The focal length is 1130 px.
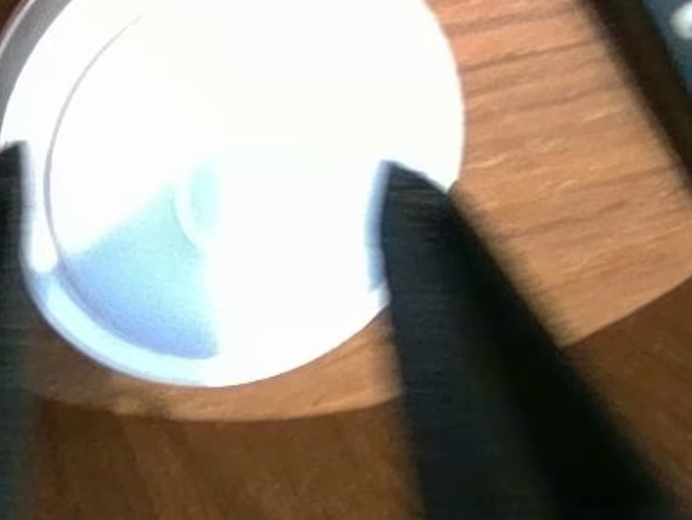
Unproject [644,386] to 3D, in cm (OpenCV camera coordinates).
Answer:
(6.5, 2.8, 27.1)

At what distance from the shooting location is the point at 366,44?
0.174 m

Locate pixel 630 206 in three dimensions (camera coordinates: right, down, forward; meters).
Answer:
(0.064, -0.013, 0.280)

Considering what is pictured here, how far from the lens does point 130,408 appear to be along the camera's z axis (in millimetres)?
243

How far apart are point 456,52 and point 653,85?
0.051 meters

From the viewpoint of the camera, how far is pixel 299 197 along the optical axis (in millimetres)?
176

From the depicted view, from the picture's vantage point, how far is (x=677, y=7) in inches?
9.60

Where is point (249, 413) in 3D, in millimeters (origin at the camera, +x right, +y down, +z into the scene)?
(-23, 35, 254)

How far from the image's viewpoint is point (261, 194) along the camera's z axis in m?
0.174

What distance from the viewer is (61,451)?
22.3cm

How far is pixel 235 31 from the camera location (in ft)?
0.541

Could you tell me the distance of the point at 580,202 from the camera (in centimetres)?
27.5

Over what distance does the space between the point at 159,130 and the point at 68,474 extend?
0.280ft

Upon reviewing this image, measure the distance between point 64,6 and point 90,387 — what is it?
106 millimetres

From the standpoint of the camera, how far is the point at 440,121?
183 millimetres

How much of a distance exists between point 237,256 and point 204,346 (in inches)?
0.65
